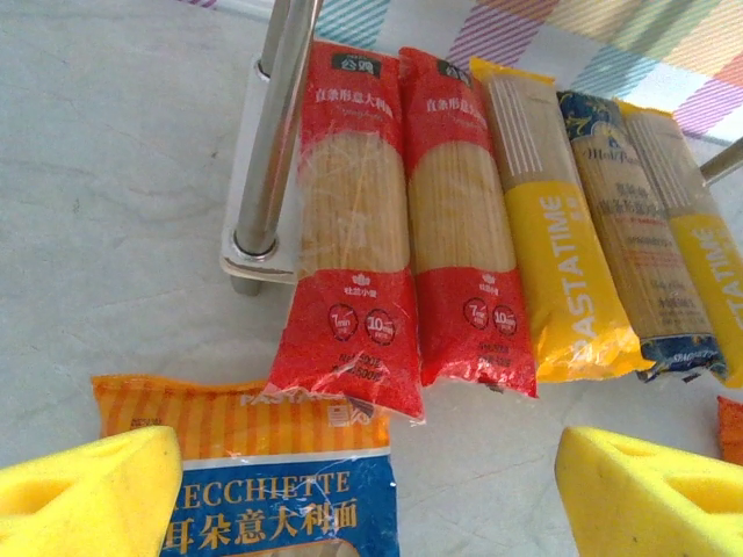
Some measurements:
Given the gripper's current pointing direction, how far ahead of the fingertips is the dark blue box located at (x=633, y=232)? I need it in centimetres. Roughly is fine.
roughly 29 centimetres
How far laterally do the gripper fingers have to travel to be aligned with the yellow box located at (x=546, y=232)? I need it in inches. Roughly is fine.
5 inches to the right
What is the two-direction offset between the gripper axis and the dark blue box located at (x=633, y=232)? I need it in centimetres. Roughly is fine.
22 centimetres to the right / 6 centimetres down
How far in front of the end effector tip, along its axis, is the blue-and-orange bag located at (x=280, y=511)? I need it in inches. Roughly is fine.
roughly 4 inches
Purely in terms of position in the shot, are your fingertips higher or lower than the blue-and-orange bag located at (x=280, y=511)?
higher
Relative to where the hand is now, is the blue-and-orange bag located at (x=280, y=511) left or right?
left
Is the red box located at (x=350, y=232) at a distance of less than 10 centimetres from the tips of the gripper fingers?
no
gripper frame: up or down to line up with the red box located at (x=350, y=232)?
down
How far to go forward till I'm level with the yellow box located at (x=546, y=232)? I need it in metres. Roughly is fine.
roughly 0.25 metres
